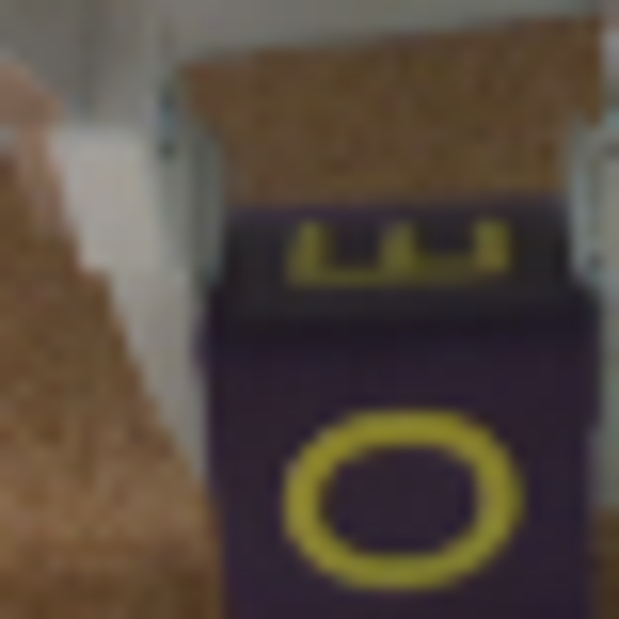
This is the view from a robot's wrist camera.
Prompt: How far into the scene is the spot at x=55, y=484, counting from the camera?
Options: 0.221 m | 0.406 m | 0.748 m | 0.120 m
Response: 0.221 m

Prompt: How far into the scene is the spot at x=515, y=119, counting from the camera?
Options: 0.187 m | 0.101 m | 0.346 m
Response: 0.346 m

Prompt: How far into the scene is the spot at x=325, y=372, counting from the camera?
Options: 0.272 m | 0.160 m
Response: 0.160 m

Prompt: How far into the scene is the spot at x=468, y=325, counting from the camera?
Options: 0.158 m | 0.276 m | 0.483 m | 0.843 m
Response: 0.158 m

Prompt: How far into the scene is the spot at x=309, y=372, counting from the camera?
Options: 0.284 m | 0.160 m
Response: 0.160 m

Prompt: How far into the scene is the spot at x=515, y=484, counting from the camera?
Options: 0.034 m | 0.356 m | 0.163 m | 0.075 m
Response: 0.163 m

